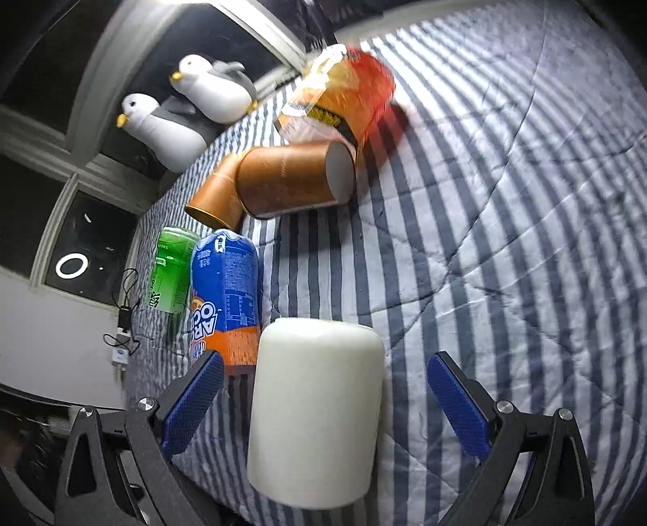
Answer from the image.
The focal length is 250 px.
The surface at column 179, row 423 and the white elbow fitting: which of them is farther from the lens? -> Not in view
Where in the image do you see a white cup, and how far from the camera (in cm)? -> column 316, row 421, 10.3 cm
